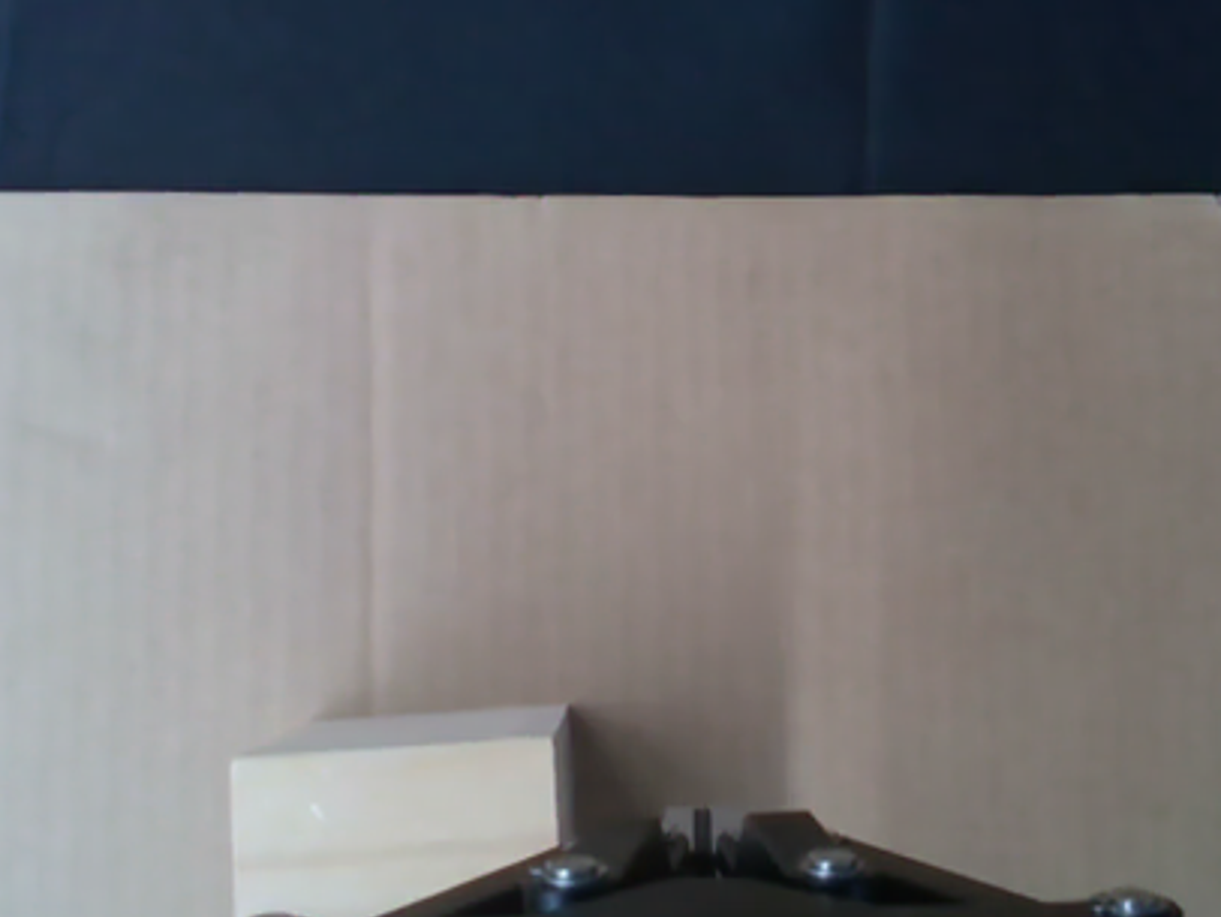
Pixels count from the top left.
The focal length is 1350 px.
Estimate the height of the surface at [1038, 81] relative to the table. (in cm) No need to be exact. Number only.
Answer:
0
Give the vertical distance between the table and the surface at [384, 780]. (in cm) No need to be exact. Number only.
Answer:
7
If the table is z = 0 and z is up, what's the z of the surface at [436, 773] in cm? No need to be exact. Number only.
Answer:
7
